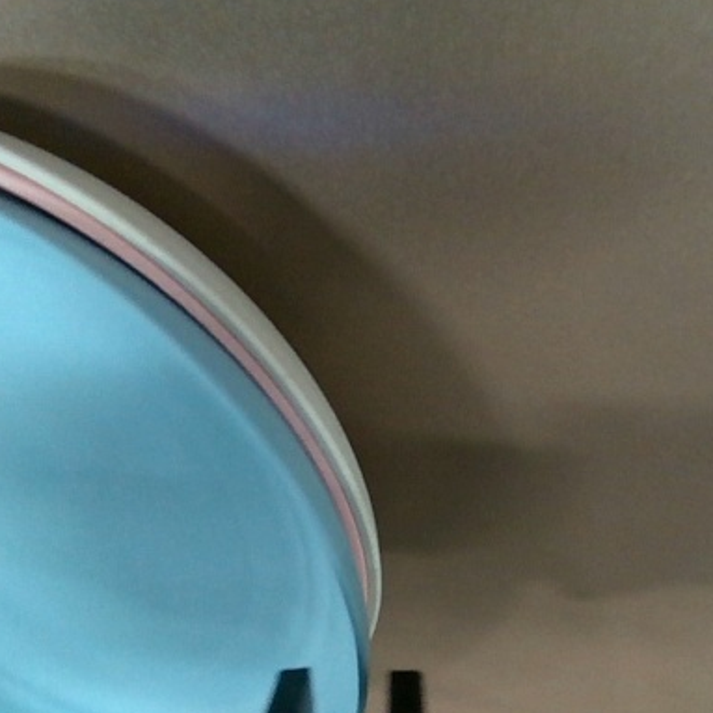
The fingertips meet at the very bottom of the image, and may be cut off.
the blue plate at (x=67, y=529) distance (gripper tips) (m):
0.10
